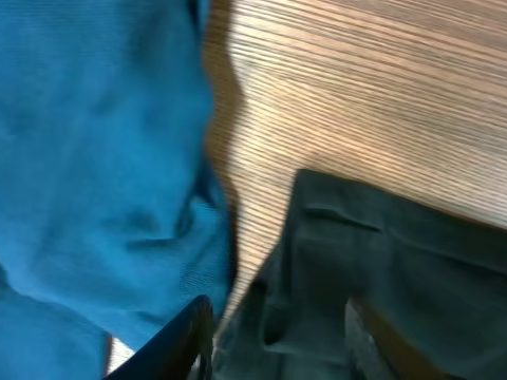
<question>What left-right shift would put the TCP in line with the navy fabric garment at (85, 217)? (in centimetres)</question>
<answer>I need to move sideways to line up with the navy fabric garment at (85, 217), and the move is 8.8cm to the left.</answer>
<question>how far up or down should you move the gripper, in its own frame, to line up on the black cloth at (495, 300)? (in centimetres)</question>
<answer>The up/down offset of the black cloth at (495, 300) from the tool axis, in the gripper's frame, is 4.7cm down.</answer>
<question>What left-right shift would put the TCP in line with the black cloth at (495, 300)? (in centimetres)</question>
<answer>I need to move sideways to line up with the black cloth at (495, 300), and the move is 10.4cm to the right.</answer>
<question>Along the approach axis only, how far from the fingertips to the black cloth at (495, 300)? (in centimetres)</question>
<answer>Only counting the approach direction, the black cloth at (495, 300) is forward of the fingertip plane by 5.3cm.</answer>
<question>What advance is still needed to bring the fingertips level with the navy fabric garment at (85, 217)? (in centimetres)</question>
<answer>In the pointing direction, the distance still to close between the jaws and the navy fabric garment at (85, 217) is 6.2cm.</answer>
